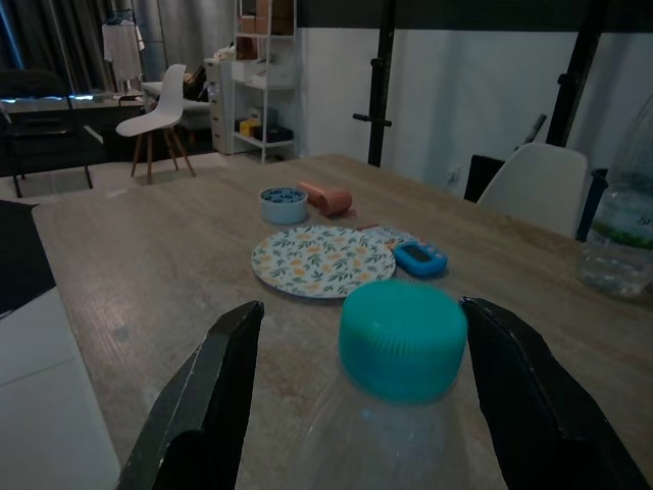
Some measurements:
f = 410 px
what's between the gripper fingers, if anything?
a clear bottle with a teal cap

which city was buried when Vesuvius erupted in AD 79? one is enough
Pompeii was buried by the eruption of Vesuvius in AD 79.

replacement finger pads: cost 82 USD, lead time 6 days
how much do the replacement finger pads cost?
The replacement finger pads cost 82 USD.

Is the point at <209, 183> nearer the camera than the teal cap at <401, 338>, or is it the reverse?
The teal cap at <401, 338>.

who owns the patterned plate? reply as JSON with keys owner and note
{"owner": null, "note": "can't tell from the photo"}

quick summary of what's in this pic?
A black gripper is at a teal-capped clear bottle over a wooden table with a patterned plate, a small bowl, an orange-pink cup and a blue gadget, with white chairs and shelves behind.

